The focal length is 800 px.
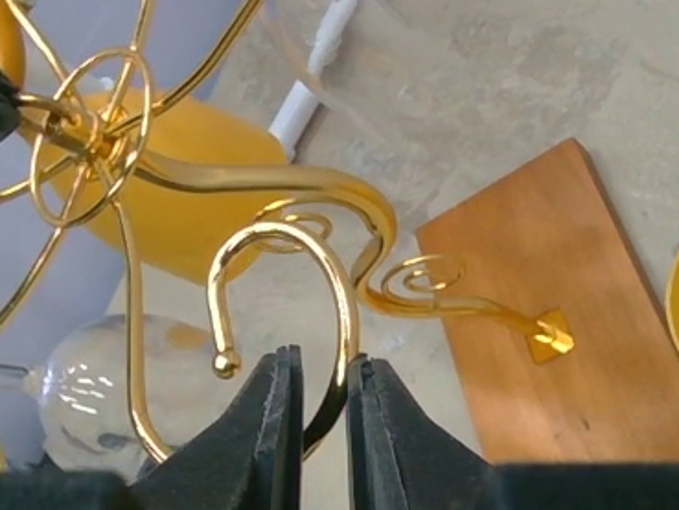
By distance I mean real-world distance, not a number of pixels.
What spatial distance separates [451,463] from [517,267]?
0.397m

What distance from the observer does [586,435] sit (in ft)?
1.379

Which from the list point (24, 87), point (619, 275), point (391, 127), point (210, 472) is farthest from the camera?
point (391, 127)

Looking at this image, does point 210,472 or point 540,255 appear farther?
point 540,255

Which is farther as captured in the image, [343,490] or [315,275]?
[315,275]

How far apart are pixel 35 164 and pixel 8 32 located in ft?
0.575

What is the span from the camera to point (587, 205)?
1.500 feet

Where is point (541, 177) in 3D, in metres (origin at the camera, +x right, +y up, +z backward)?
(0.122, 0.047, -0.481)

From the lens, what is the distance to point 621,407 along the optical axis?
1.357ft

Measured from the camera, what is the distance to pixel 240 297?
0.648 metres

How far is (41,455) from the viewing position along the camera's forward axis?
785mm

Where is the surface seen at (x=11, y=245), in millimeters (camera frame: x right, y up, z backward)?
(-293, 9, -714)

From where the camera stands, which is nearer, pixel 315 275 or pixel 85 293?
pixel 315 275

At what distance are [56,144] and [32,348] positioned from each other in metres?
0.576

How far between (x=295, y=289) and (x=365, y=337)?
8.1 centimetres

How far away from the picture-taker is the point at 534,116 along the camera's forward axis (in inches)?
20.49

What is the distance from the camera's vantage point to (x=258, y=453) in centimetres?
9.1

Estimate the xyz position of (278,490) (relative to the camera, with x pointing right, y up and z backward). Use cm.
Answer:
(-0.6, -2.4, -8.4)

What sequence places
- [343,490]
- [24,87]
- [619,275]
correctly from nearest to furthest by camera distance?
1. [24,87]
2. [619,275]
3. [343,490]

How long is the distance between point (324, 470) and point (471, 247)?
181mm

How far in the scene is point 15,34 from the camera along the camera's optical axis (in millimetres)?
370

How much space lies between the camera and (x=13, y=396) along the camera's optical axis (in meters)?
0.762

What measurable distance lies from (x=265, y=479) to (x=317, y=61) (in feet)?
1.962
